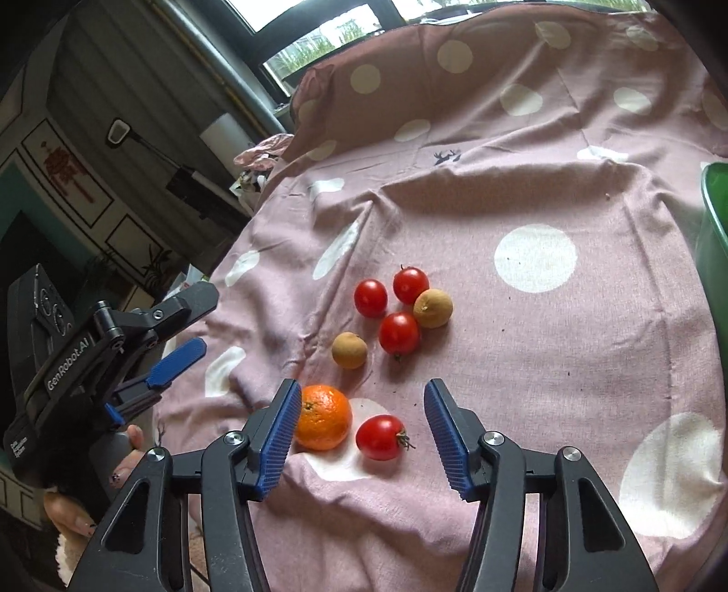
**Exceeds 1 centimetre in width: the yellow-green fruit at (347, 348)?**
yes

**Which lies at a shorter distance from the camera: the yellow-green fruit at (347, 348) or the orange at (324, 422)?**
the orange

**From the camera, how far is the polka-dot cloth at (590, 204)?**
16.2 centimetres

